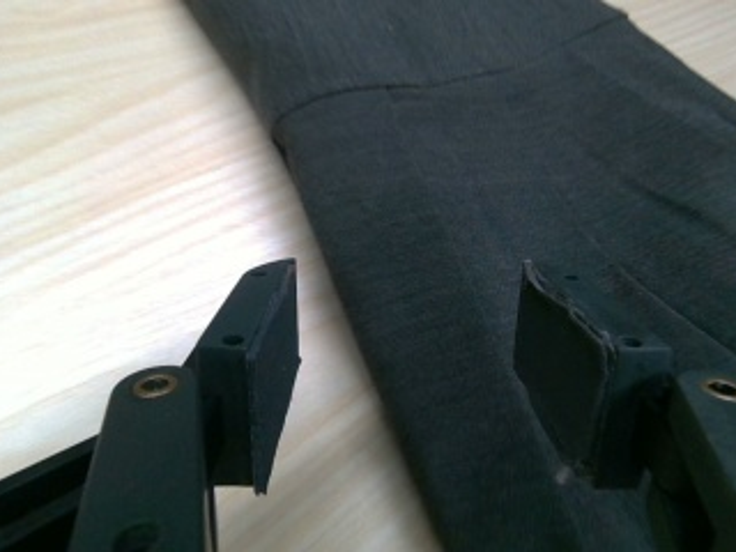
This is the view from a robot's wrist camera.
**Question:** Tell me how far into the scene the point at (491, 203) sits, measured from the camera. Reply in plain English.
**Answer:** I'd say 193 millimeters.

**Question:** How far is the point at (8, 279) to the point at (583, 451)? Reply in plain English.
**Answer:** Best guess: 154 millimeters.

**Question:** Farther one, the point at (8, 279) or the point at (721, 484)? Reply in plain English.
**Answer:** The point at (8, 279).

